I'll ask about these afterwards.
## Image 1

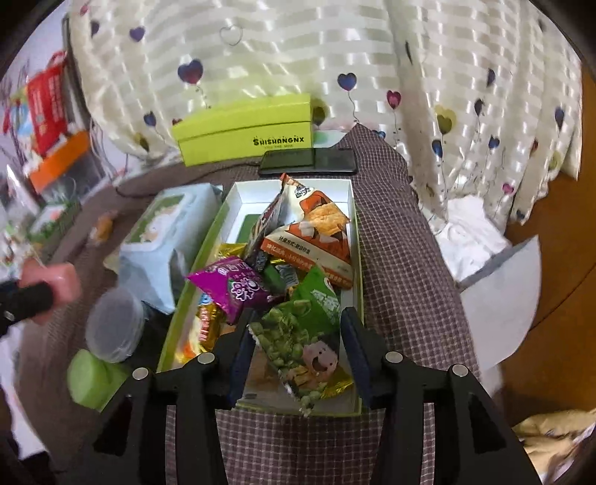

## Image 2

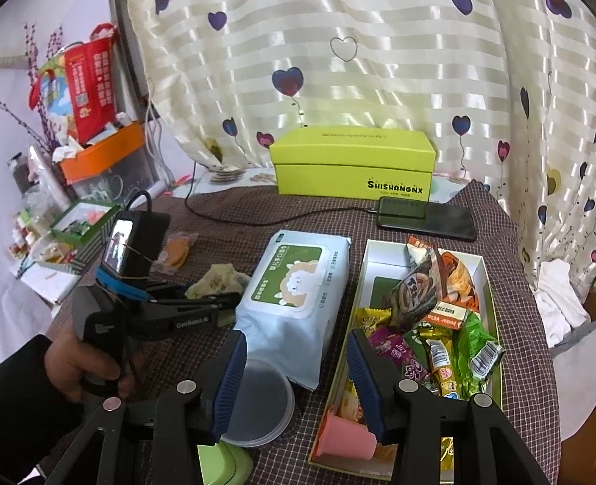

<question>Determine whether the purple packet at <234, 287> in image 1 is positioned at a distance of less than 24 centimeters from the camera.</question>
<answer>yes</answer>
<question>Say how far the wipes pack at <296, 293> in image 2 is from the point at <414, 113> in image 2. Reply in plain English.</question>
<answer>44.8 centimeters or so.</answer>
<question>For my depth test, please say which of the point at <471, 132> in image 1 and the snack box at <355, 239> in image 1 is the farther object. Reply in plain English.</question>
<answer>It's the point at <471, 132> in image 1.</answer>
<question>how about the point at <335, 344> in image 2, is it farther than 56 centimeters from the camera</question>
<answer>no</answer>
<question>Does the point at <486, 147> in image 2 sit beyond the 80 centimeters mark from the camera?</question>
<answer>no</answer>
